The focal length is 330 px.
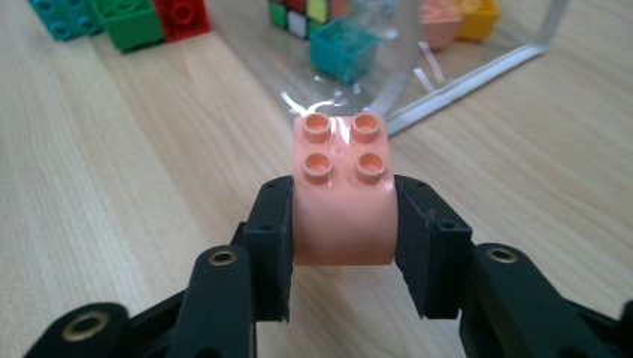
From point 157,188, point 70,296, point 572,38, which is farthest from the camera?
point 572,38

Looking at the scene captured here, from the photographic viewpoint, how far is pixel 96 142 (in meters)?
0.171

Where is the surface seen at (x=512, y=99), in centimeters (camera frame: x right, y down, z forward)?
(12.6, -5.1, 20.7)

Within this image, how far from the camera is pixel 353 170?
89mm

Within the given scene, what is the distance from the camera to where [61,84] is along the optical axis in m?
0.194

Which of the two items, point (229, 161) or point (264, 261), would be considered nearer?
point (264, 261)

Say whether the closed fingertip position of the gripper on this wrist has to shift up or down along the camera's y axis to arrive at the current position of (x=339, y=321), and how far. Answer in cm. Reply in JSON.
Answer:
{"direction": "down", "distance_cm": 4.9}

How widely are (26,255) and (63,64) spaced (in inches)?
5.17

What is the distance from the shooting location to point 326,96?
0.199 metres

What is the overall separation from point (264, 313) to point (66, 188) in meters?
0.140

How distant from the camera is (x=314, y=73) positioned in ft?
0.691

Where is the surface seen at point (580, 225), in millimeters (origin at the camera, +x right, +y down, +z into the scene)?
(128, 23, 157)

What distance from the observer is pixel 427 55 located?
22.8 cm

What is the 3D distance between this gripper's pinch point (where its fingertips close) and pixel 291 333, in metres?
0.057

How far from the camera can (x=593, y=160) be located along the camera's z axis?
0.181m

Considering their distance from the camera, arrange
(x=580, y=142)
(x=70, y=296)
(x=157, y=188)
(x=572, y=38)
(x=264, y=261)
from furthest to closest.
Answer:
(x=572, y=38)
(x=580, y=142)
(x=157, y=188)
(x=70, y=296)
(x=264, y=261)

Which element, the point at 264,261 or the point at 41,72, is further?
the point at 41,72

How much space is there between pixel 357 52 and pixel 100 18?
155 mm

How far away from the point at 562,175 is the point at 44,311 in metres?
0.248

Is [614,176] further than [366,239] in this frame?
Yes

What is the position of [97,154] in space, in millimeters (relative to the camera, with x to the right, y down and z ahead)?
(-112, -13, 166)

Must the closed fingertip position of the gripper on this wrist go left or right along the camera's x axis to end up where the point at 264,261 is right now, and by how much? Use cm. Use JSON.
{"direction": "left", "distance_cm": 1.9}

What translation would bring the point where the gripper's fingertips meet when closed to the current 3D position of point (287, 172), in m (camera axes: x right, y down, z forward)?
(-0.023, -0.010, 0.053)

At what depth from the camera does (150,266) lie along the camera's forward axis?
0.135 m

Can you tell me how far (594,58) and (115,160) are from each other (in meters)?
0.327

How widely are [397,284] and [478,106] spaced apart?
0.129 metres

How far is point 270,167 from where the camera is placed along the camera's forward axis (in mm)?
167
